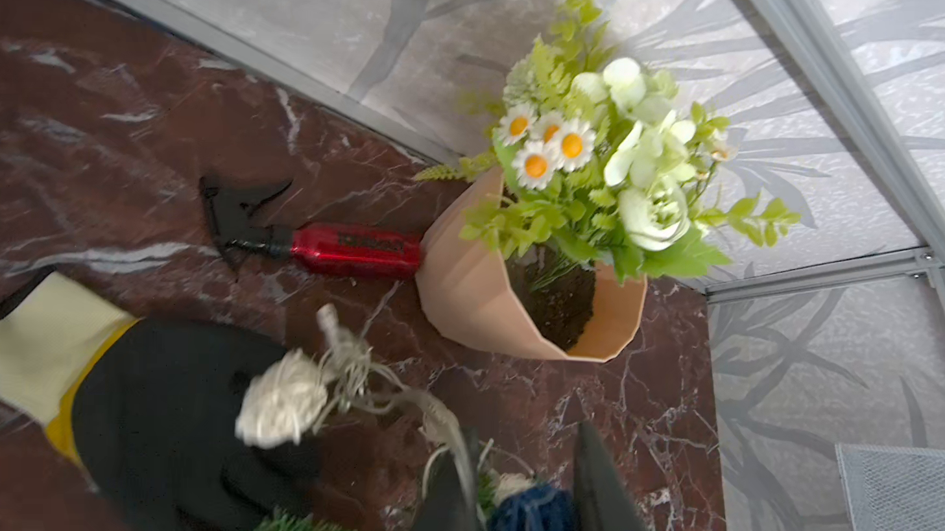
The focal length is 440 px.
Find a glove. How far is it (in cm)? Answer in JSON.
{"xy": [133, 390], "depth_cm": 29.7}
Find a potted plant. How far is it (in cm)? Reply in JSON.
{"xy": [582, 212], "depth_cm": 27.2}
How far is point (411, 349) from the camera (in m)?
0.462
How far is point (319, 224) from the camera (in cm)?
39.9
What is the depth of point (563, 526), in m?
0.085
